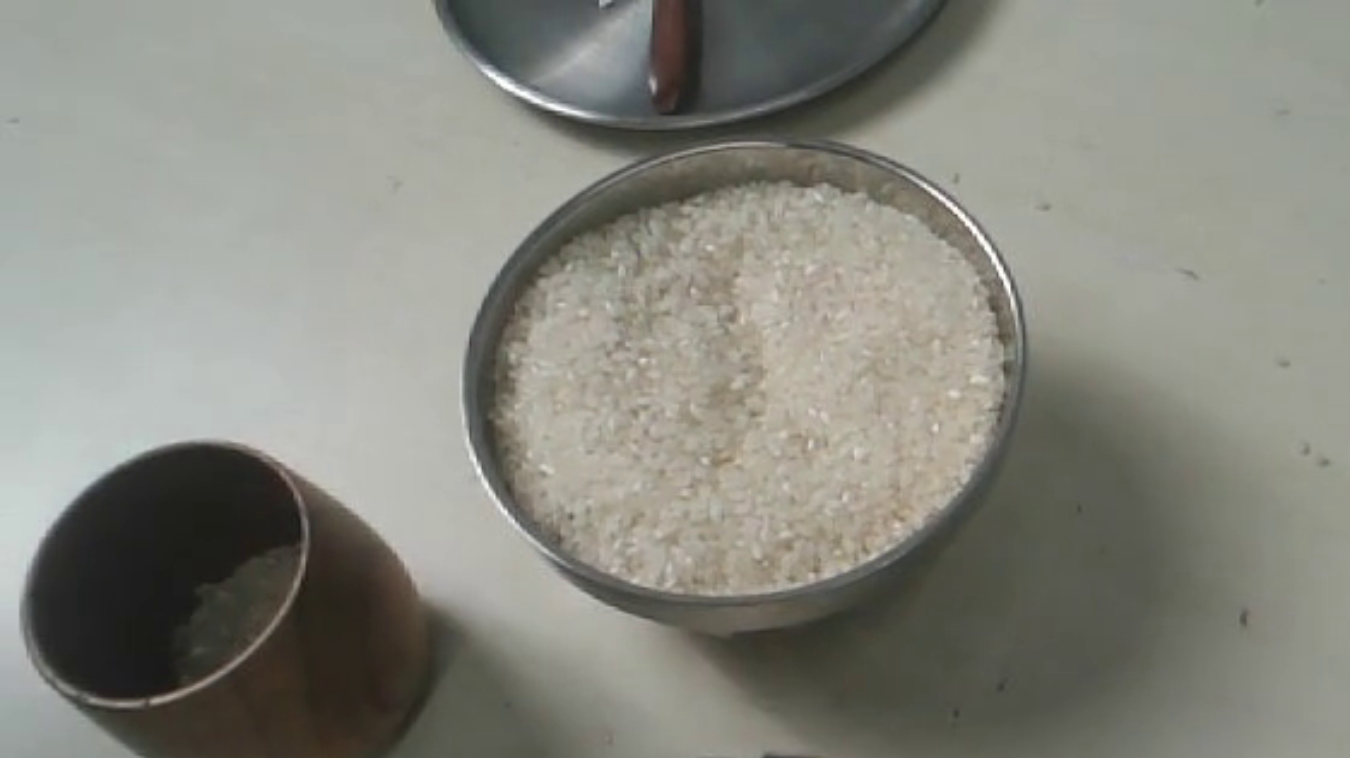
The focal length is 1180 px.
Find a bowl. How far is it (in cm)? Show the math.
Pixel: (682, 174)
Endpoints: (557, 569), (938, 187)
Span in pixels = √((938 − 557)² + (569 − 187)²) = 540 px
Actual span ≈ 13.7 cm
Distance = focal length × actual span / span in pixels = 1180 × 13.7 / 540 = 29.9 cm
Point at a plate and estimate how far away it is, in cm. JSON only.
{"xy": [569, 58], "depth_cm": 42.2}
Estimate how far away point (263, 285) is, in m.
0.402
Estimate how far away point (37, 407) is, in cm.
38.9
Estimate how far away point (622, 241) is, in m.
0.320
